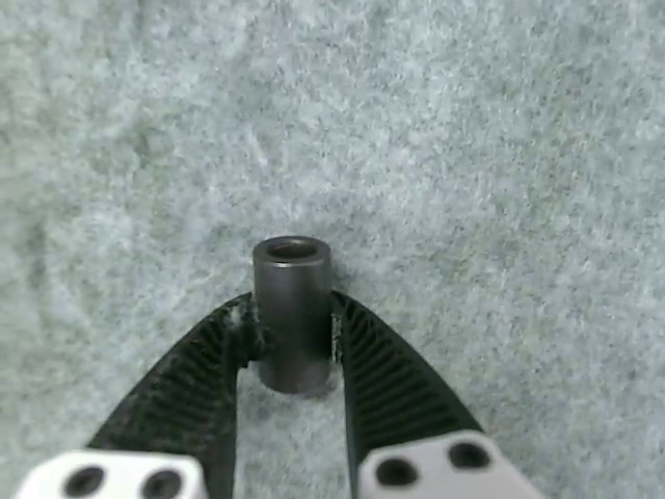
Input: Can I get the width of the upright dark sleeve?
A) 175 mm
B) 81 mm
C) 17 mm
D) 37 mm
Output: C) 17 mm
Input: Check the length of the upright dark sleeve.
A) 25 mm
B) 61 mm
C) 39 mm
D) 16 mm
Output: C) 39 mm
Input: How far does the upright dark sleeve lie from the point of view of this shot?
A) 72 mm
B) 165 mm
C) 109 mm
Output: C) 109 mm
